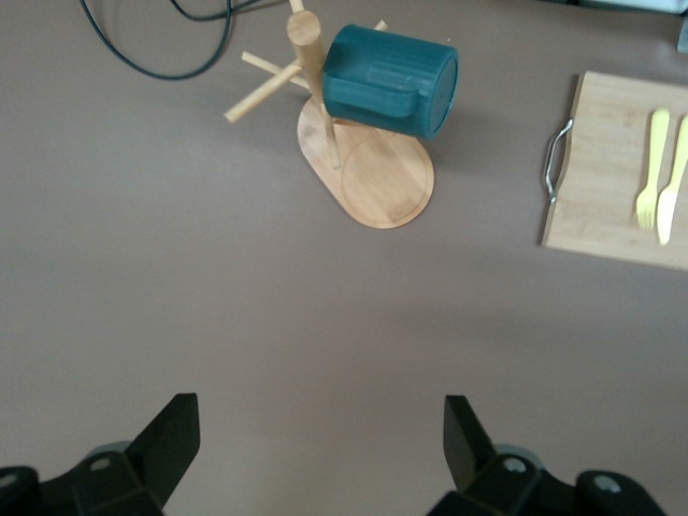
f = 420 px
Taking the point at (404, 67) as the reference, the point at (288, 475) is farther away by 33.4 cm.
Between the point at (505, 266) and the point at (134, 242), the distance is 54.5 cm.
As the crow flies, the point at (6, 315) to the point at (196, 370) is 30.0 cm.
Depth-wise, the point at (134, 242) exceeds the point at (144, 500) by 52.7 cm.
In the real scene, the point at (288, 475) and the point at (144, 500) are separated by 64.3 cm, point to point.
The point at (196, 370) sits 63.6 cm from the camera.
